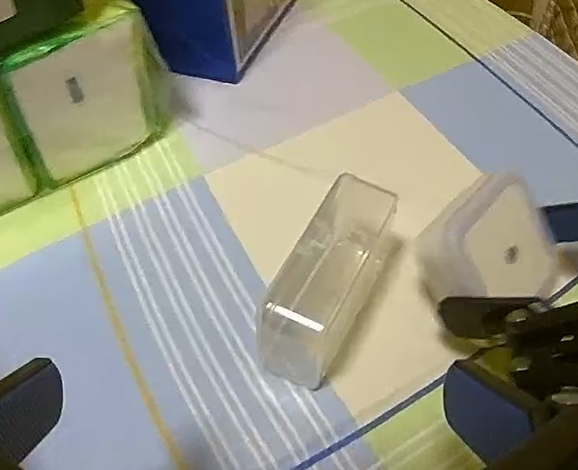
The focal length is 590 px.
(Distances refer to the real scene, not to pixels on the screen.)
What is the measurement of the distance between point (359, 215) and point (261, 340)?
0.071 meters

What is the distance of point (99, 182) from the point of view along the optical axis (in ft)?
1.132

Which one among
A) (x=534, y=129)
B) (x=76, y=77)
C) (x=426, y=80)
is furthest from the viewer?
(x=426, y=80)

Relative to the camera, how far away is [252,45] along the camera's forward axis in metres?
0.401

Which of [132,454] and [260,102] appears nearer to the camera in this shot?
[132,454]

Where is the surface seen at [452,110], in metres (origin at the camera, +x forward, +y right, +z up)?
(0.375, 0.108, 0.082)

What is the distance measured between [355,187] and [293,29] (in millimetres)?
220

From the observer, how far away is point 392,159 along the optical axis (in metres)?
0.349

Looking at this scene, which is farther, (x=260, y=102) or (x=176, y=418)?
(x=260, y=102)

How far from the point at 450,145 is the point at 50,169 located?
0.244 m

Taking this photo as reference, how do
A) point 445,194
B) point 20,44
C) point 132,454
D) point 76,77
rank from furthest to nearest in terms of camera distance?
point 445,194 → point 76,77 → point 20,44 → point 132,454

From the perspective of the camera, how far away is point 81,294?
0.296 metres

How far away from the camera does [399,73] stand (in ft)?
1.314

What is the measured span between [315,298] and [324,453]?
0.231 feet

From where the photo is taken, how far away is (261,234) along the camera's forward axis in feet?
1.043

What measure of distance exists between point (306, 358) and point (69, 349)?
0.122 m

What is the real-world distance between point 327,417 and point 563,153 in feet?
0.745

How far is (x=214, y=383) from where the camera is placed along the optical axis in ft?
0.872

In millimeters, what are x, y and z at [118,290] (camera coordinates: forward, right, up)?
(298, -88, -29)

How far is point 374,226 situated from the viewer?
26.2 cm

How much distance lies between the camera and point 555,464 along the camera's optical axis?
7.3 cm

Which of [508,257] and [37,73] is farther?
[37,73]

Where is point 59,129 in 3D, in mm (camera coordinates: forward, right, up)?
(317, -131, 60)
